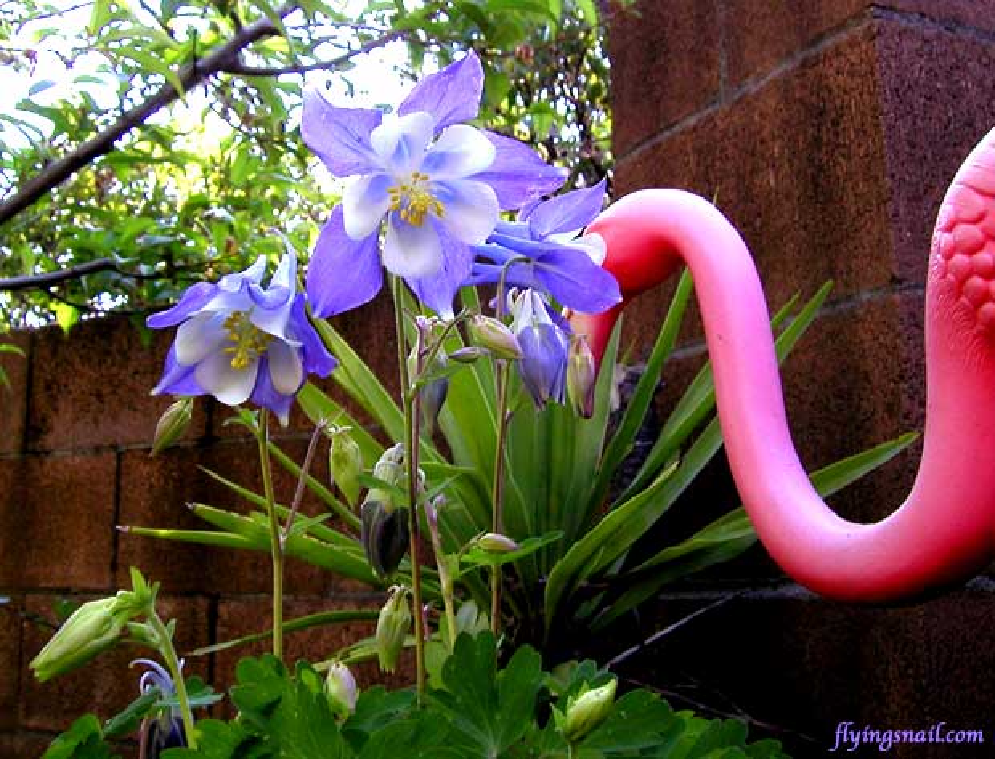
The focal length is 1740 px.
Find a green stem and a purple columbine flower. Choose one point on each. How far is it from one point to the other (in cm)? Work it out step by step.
Green stem: pixel (411, 488), depth ≈ 49.8 cm
Purple columbine flower: pixel (413, 190), depth ≈ 50.7 cm
Offset across the image ≈ 8.7 cm
Depth offset = 50.7 - 49.8 = 0.9 cm
Total distance = √(offset across the image² + depth offset²) = √(8.7² + 0.9²) = 8.7 cm
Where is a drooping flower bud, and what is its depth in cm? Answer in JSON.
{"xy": [385, 515], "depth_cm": 51.4}
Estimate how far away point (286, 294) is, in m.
0.52
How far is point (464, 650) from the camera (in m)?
0.48
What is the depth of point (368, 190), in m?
0.50
